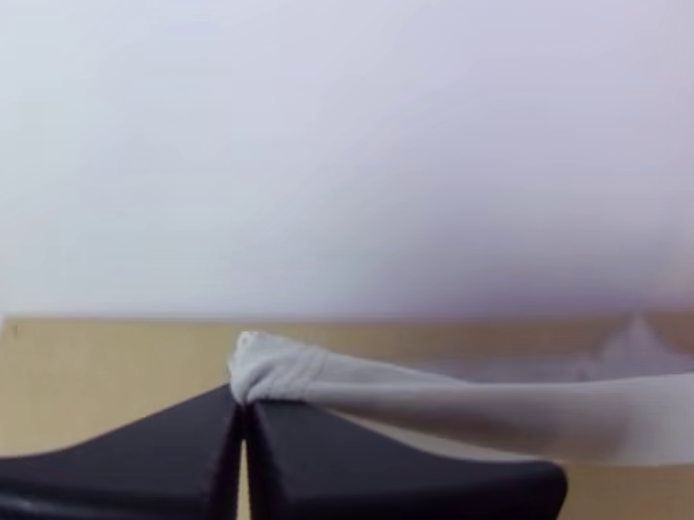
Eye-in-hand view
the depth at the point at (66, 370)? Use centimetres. 41.8 centimetres.
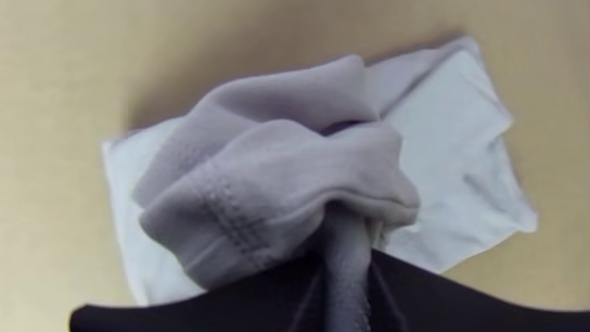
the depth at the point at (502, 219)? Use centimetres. 34.0 centimetres.
